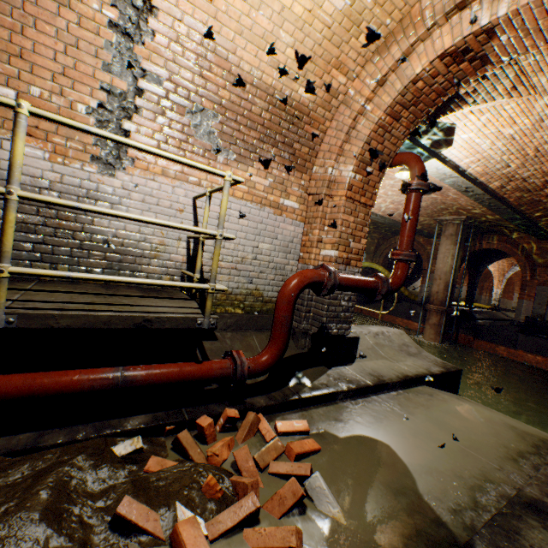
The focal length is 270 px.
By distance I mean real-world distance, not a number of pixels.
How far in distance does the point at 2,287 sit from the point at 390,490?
2958mm

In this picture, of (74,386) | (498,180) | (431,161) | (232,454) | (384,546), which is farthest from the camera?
(498,180)

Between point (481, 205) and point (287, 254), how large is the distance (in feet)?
27.1

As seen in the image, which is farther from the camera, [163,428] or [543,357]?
[543,357]

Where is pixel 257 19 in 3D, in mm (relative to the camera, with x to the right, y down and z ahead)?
(-187, -2845, 3061)

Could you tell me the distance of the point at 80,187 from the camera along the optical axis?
2.91 meters

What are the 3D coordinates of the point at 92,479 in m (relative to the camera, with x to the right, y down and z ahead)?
(-1.10, 1.24, 1.66)

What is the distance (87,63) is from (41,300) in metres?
2.39

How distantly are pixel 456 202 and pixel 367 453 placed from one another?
10.8m

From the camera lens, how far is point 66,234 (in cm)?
290

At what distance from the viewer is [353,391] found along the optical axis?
3.50 meters

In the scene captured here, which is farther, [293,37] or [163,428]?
[293,37]

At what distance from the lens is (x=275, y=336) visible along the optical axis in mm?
2902

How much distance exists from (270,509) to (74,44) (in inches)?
168

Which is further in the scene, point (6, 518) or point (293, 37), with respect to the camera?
point (293, 37)

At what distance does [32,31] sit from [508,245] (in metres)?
18.6

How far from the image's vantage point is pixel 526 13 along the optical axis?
8.34 ft

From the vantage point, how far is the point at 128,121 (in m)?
3.03

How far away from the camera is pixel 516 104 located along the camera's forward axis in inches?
189

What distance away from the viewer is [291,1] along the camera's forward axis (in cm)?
301

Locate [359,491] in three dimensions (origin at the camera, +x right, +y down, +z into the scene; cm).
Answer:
(62, 158, 200)

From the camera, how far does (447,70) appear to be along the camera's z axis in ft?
10.7

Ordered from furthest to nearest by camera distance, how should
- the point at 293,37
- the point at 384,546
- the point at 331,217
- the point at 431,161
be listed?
the point at 431,161
the point at 331,217
the point at 293,37
the point at 384,546
